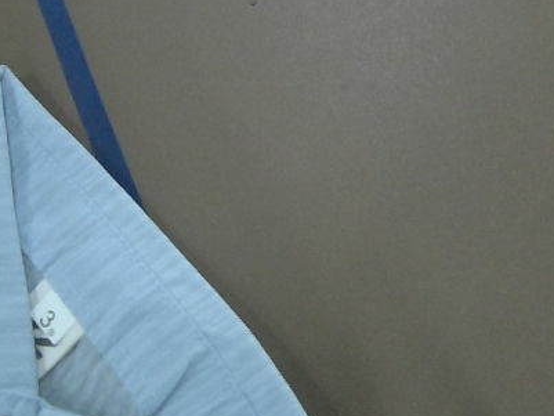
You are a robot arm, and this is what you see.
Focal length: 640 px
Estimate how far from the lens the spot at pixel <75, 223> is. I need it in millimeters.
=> Looks like 225 millimeters.
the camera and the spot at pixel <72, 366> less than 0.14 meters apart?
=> Nope.
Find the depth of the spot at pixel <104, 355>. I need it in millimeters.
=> The spot at pixel <104, 355> sits about 213 millimeters away.
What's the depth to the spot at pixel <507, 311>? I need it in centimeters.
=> The camera is 20.6 centimeters from the spot at pixel <507, 311>.
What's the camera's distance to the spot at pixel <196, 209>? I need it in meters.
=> I'd say 0.229 meters.
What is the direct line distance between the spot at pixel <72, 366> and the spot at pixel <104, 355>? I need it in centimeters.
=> Estimated: 1.1 centimeters.
